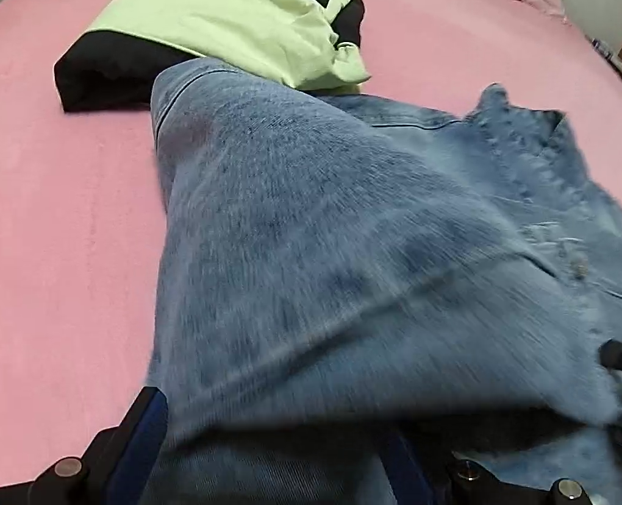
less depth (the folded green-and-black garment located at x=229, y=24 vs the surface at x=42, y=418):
surface at x=42, y=418
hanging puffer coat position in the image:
No hanging puffer coat in view.
